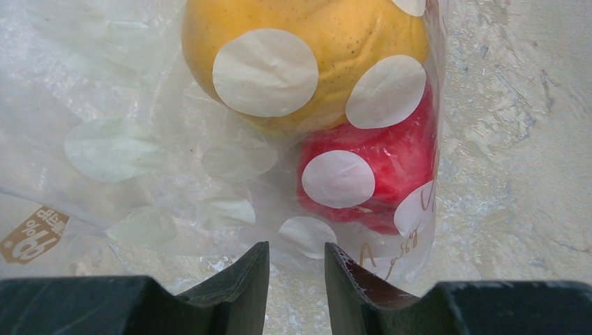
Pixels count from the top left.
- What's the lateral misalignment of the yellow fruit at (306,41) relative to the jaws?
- Right 0.4cm
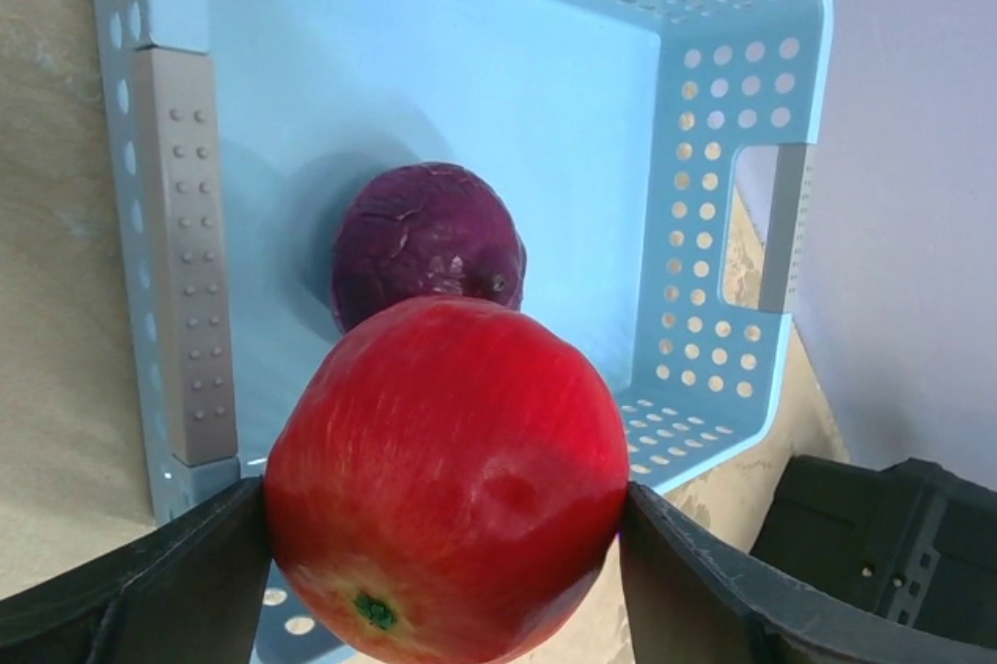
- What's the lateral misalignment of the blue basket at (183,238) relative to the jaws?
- Left 4.9cm
